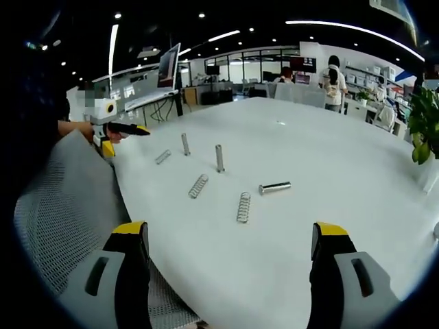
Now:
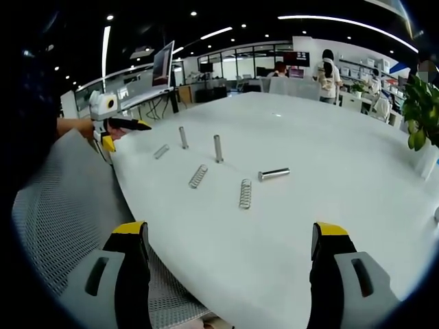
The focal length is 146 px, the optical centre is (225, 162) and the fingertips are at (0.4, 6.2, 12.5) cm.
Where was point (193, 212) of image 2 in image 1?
[192, 223]
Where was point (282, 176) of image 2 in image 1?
[283, 190]
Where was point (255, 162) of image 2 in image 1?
[256, 174]
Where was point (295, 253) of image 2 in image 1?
[294, 260]
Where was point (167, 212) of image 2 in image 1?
[165, 222]
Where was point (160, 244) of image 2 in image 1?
[159, 246]
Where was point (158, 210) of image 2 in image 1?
[157, 219]
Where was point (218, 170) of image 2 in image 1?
[219, 180]
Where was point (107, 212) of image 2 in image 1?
[106, 215]
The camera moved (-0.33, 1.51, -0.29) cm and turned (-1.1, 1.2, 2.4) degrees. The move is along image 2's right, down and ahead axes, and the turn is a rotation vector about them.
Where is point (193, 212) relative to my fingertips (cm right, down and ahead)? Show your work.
Match in image 1: (192, 223)
Lens distortion: small
Corrected for the turn = (192, 223) rotated by (1.1, -1.2, -2.4) degrees = (192, 221)
Shift in y = 221 − 212 = 9 px, too small to triangulate
Depth by eye ≈ 20.3 cm
Right of the camera ≈ -4.7 cm
Down from the camera ≈ 7.4 cm
From the fingertips = (right, down, depth) − fingertips = (-4.7, 7.4, 20.3) − (0.4, 6.2, 12.5) = (-5.1, 1.2, 7.8) cm
If I closed now, would that point be between the fingertips? no
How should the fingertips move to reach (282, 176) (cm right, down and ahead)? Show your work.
Match in image 1: (283, 190)
Lens distortion: small
Corrected for the turn = (283, 190) rotated by (1.1, -1.2, -2.4) degrees = (280, 185)
Shift in y = 185 − 176 = 9 px, too small to triangulate
Depth by eye ≈ 24.7 cm
Right of the camera ≈ 10.3 cm
Down from the camera ≈ 2.5 cm
From the fingertips = (right, down, depth) − fingertips = (10.3, 2.5, 24.7) − (0.4, 6.2, 12.5) = (9.9, -3.7, 12.2) cm
If I closed now, would that point be between the fingertips? no
